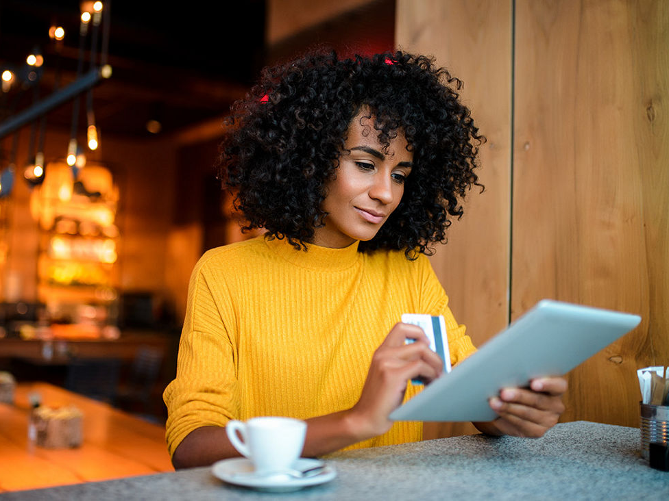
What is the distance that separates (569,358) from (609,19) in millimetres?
1257

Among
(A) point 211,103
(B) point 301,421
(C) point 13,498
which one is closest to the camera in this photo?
(C) point 13,498

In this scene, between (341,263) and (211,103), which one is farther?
(211,103)

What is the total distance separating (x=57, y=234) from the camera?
10154 millimetres

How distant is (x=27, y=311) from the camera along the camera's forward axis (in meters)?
9.20

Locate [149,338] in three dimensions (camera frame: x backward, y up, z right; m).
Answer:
(-8.02, -1.05, -2.20)

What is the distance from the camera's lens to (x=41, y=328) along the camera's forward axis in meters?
8.08

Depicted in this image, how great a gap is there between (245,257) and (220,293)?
14 centimetres

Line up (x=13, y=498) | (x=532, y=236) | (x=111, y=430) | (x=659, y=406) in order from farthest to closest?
1. (x=111, y=430)
2. (x=532, y=236)
3. (x=659, y=406)
4. (x=13, y=498)

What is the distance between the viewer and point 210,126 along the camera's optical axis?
1020 cm

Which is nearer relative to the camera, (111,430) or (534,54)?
(534,54)

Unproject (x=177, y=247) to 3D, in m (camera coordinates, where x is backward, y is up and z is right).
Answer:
(-11.13, 0.05, -2.59)

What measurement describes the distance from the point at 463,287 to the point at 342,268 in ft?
2.66

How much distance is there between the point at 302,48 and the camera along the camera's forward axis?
3807 mm

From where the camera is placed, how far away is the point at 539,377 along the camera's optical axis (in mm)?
1156

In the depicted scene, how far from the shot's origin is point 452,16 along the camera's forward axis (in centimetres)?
254

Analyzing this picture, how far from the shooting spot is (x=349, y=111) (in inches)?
62.5

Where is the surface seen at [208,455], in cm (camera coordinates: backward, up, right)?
(-120, -37, -22)

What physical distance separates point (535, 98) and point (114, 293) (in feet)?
31.4

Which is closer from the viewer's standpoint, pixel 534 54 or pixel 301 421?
pixel 301 421

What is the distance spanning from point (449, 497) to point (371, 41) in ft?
9.24

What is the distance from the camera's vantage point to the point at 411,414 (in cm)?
102

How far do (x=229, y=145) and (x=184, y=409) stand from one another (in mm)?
769
